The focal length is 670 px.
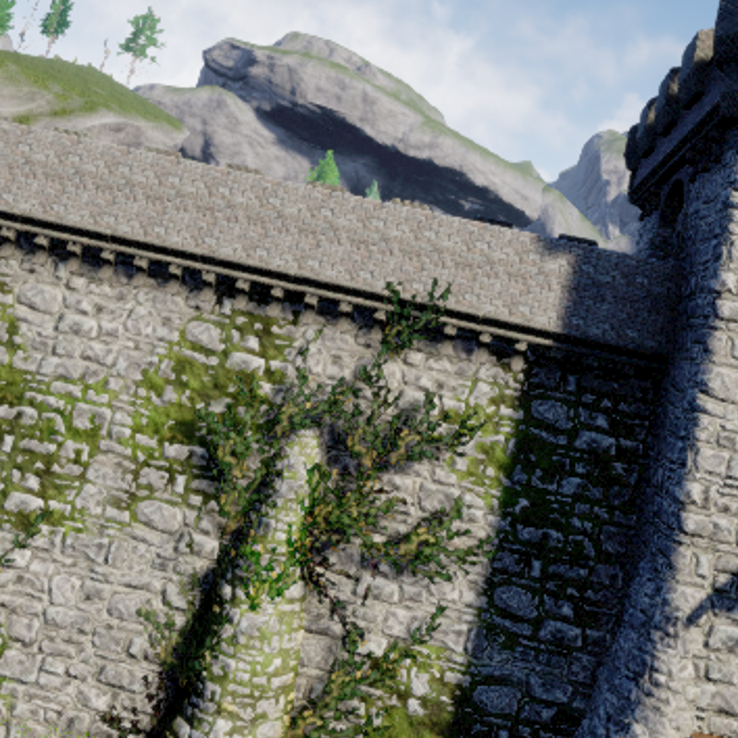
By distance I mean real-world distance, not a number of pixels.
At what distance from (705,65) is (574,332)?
27.2 ft

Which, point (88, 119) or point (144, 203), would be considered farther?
point (88, 119)

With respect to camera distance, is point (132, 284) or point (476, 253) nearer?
point (476, 253)

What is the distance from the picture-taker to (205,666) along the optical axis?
1915 cm

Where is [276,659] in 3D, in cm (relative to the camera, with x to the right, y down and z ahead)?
(-215, 716, 1905)

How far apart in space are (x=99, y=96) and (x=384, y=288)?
186 ft

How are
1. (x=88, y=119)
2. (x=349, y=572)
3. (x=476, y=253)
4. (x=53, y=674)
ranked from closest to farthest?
(x=476, y=253) < (x=349, y=572) < (x=53, y=674) < (x=88, y=119)

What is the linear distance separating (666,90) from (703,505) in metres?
12.5

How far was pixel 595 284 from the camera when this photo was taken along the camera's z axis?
17594mm

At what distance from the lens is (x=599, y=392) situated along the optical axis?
18175 mm

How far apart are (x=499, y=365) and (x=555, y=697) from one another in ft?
28.4

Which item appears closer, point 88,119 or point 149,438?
point 149,438

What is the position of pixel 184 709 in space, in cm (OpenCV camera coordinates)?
(-444, 838, 1960)

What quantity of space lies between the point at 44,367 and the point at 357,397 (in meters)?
9.00

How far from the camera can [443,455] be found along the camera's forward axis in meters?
18.9

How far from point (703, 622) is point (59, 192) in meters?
20.1

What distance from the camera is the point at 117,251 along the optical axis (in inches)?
780

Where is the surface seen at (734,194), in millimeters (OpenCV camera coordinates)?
(8877, -4175, 14661)

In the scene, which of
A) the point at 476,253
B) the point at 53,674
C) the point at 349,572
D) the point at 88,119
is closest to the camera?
the point at 476,253

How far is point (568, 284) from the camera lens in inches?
698

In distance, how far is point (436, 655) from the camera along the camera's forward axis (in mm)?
19133

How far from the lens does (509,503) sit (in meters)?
18.7

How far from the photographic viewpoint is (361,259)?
61.1 ft
